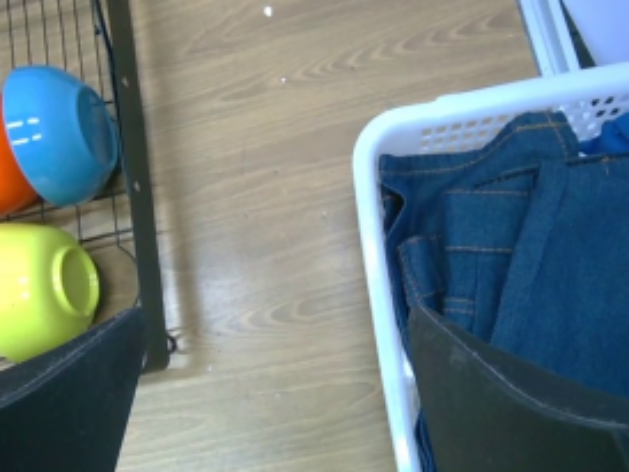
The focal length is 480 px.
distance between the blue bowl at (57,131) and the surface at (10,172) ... 6.6 cm
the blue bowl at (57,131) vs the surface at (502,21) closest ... the blue bowl at (57,131)
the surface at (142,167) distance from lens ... 41.0 cm
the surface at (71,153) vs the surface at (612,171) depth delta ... 5.1 cm
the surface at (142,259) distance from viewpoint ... 37.3 cm
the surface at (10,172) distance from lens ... 37.6 cm
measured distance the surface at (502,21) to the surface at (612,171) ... 20.6 cm
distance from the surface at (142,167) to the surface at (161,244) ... 7.3 cm
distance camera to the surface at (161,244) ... 43.7 cm
